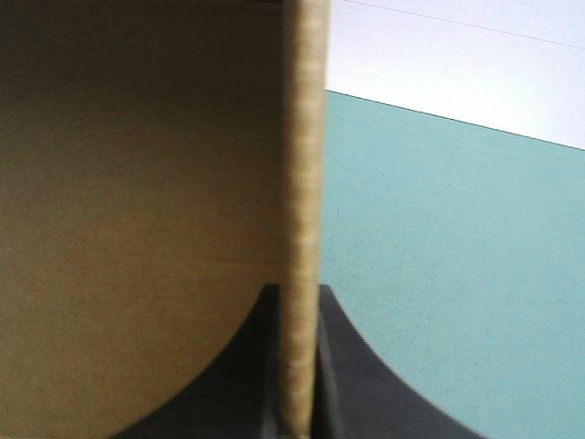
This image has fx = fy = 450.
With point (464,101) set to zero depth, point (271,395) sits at -59.1 centimeters.
